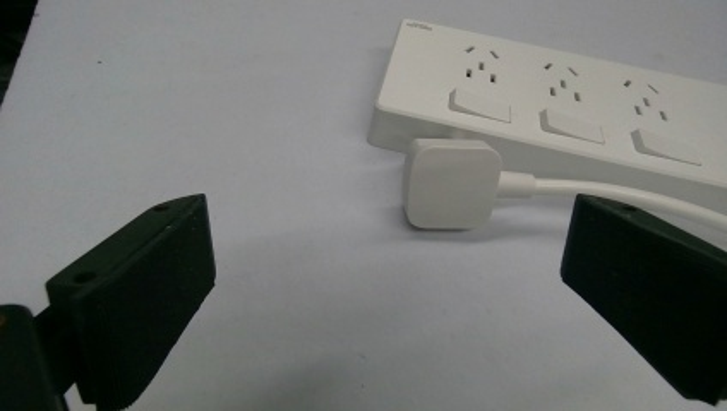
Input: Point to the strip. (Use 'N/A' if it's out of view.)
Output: (556,103)
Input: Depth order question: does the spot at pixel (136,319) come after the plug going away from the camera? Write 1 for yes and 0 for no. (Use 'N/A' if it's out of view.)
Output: 0
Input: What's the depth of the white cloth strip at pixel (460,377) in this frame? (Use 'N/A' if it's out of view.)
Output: N/A
